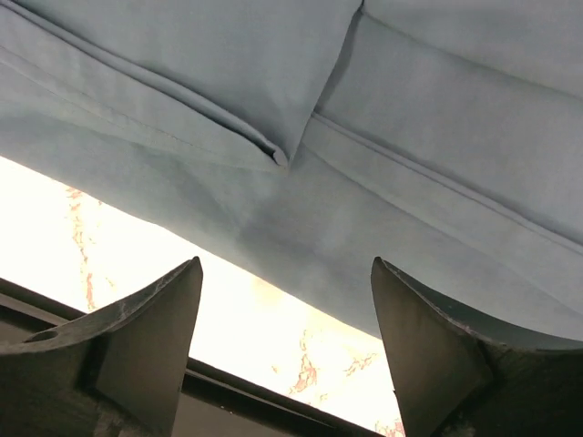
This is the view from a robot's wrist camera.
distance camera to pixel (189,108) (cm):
18.2
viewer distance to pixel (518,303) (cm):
20.6
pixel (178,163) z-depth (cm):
19.1
